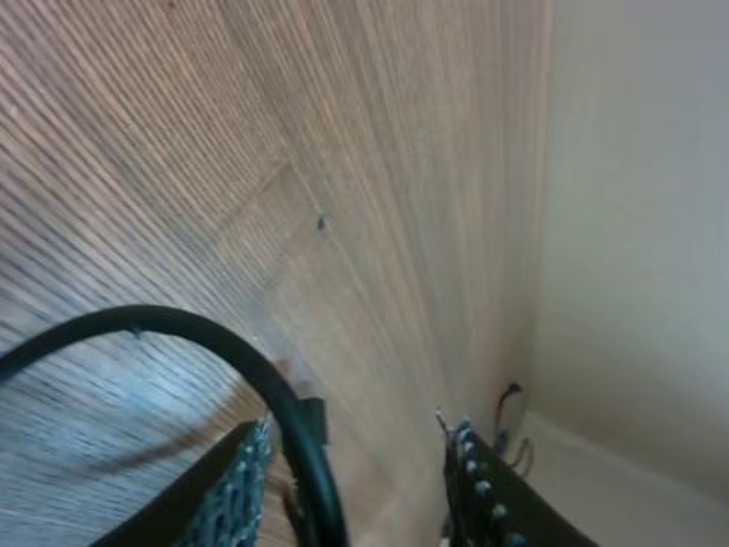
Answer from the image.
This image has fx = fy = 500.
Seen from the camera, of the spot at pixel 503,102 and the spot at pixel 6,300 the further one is the spot at pixel 503,102.
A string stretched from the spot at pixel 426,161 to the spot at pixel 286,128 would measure 11.7 cm.
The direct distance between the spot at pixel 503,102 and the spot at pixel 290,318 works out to 22.9 cm.
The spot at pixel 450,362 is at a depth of 43.0 cm.
